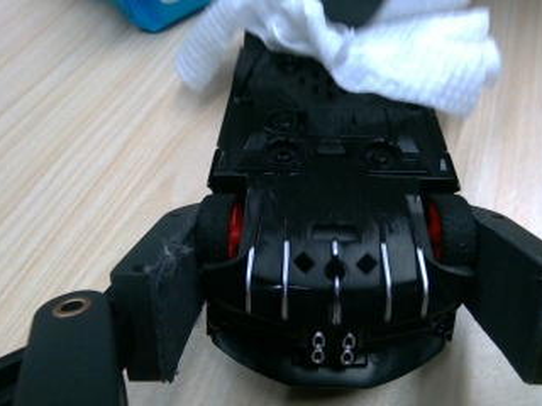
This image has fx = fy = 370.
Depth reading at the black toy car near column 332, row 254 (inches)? Around 2.9 inches
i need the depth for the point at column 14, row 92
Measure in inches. Around 8.2 inches
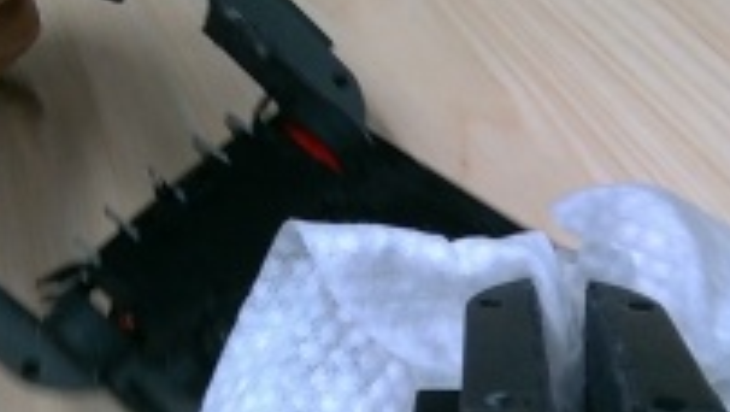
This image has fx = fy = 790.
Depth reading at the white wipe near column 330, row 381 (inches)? Around 3.6 inches
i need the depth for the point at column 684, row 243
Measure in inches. Around 3.6 inches
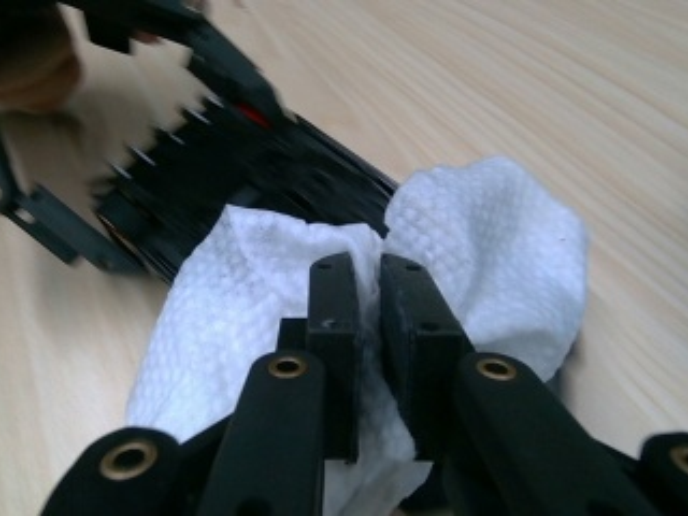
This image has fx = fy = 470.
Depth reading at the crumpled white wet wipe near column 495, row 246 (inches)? Around 4.2 inches
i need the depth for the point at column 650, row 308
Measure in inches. Around 5.9 inches
